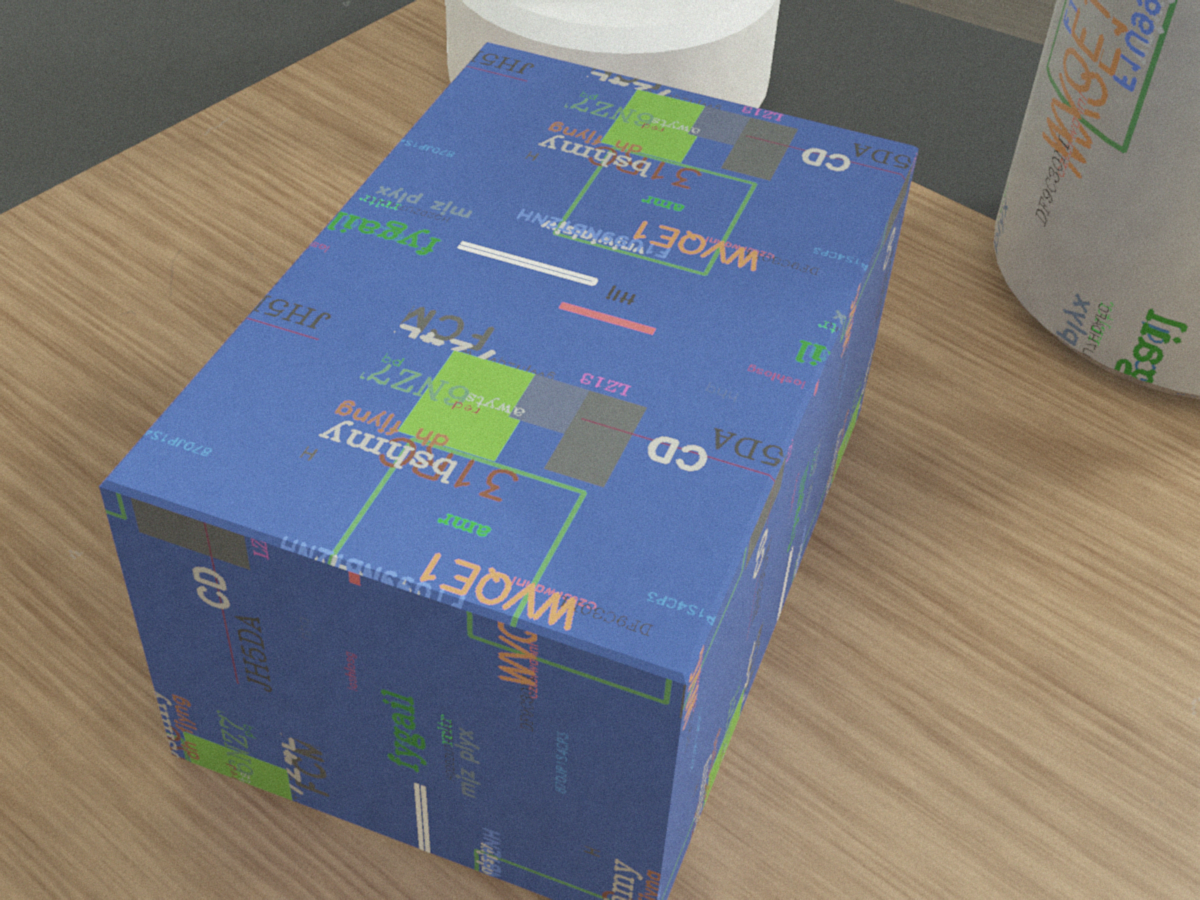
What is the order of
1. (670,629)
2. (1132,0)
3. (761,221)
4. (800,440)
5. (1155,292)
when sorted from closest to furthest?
(670,629), (800,440), (761,221), (1132,0), (1155,292)

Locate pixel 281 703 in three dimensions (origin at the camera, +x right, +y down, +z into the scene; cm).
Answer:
(-4.5, 3.6, 21.7)

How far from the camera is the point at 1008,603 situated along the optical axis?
270 millimetres

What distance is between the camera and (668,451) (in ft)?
0.671

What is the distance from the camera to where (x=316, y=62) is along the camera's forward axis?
1.261 feet

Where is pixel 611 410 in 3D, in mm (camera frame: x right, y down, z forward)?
(2, -5, 210)

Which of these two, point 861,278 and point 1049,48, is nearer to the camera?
point 861,278

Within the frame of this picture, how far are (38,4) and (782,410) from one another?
0.280m

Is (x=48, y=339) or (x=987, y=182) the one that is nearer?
(x=48, y=339)

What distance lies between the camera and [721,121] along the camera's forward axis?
26.1 cm

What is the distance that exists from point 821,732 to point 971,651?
32 mm

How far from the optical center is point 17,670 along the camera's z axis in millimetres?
251

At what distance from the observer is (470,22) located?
0.348 meters

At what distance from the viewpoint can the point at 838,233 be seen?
0.240 meters

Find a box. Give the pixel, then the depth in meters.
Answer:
(517, 471), 0.201 meters

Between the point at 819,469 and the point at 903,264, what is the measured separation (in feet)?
0.313

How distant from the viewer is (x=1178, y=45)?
10.29 inches

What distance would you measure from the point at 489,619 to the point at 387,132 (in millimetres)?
206
